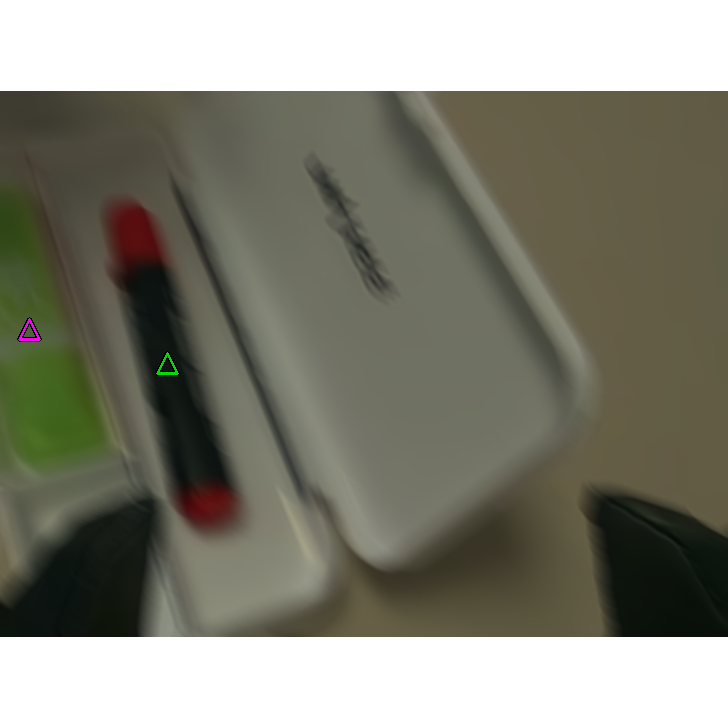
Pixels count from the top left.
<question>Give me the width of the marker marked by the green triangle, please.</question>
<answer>1.6 centimeters.</answer>
